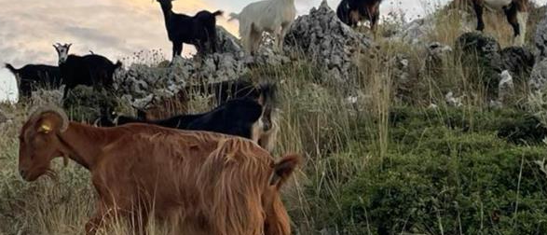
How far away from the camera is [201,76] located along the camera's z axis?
14.3 meters

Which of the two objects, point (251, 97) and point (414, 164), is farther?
point (251, 97)

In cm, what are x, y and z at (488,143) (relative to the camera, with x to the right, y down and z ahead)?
(196, 23, 801)

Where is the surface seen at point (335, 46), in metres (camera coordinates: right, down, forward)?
(0.97, -1.11, 13.45)

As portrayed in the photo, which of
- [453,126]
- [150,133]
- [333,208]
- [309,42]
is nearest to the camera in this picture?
[150,133]

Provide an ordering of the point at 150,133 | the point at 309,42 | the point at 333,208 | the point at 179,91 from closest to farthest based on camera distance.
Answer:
the point at 150,133 → the point at 333,208 → the point at 179,91 → the point at 309,42

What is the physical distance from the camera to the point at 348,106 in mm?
10312

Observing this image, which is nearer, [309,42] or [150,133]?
[150,133]

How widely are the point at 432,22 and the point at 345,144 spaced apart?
9.44 m

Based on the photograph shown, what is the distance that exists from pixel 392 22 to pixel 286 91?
30.4ft

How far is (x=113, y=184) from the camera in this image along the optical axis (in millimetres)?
5968

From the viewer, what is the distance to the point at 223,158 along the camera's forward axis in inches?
216

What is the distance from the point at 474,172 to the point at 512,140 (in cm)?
188

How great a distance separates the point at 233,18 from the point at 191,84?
718cm

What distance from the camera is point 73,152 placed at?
248 inches

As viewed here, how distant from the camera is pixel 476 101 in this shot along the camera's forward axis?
35.0 ft

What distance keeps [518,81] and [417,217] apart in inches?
221

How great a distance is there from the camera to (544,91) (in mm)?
9645

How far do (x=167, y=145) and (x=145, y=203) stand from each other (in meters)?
0.43

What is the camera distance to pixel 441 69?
12.5 m

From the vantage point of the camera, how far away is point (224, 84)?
38.2 ft

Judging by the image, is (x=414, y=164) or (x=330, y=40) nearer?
(x=414, y=164)

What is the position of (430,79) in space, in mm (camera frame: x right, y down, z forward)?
(2105, -512, 11765)
